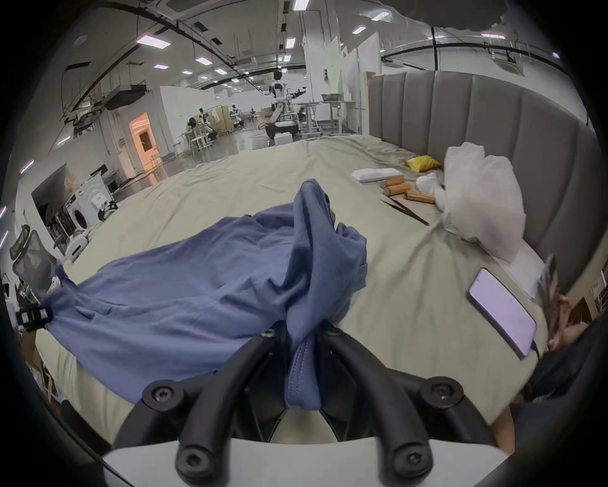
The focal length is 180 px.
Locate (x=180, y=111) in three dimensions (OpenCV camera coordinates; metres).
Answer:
(-4.456, -4.748, 4.245)

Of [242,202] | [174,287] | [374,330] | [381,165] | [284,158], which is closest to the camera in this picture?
[374,330]

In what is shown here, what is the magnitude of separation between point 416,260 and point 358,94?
3.53m

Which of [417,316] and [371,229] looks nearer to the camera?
[417,316]

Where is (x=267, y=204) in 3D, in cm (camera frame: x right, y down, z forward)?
(-8.4, -9.0, 39.6)

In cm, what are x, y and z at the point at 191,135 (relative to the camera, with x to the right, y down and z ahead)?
(-374.3, -361.4, 450.7)

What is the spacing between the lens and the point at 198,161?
345.1 centimetres

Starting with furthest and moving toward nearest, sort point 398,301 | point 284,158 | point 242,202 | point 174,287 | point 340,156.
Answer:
1. point 284,158
2. point 340,156
3. point 242,202
4. point 174,287
5. point 398,301

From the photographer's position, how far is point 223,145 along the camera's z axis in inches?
165.25

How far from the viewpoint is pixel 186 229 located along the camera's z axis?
0.37 meters

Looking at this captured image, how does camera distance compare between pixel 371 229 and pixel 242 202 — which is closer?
pixel 371 229

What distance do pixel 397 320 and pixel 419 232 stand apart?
175mm

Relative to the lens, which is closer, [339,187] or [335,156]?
[339,187]

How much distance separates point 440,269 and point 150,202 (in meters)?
0.97

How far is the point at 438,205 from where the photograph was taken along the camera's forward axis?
1.071 ft

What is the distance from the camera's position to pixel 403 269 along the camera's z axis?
0.23m

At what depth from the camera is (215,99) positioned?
4519 millimetres

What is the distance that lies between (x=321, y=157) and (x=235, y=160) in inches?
16.42

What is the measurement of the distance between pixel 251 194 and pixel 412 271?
15.76 inches

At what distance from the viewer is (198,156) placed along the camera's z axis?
3.86 m

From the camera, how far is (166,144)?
14.771 ft

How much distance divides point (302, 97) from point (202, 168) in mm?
3939

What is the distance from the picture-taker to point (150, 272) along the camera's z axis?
249 mm
